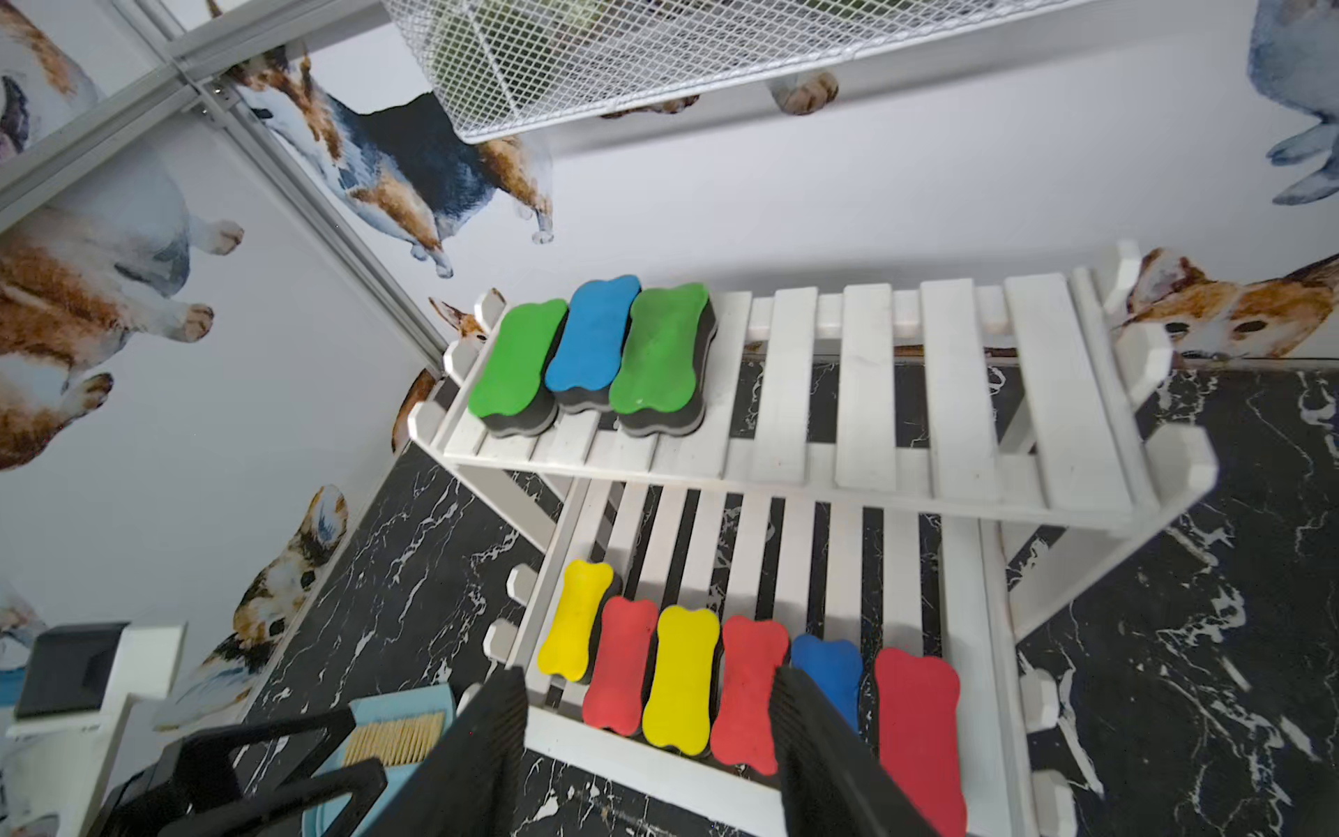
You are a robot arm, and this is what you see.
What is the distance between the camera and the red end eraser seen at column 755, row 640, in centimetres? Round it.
Approximately 27 centimetres.
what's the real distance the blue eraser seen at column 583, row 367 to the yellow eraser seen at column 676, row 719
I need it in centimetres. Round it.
Estimated: 19 centimetres.
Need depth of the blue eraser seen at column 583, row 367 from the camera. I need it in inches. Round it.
Approximately 9 inches.
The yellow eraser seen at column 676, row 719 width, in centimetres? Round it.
My estimate is 3 centimetres.
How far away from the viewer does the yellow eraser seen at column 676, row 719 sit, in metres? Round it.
About 0.26 metres.
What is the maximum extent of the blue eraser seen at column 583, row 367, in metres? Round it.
About 0.07 metres, I think.
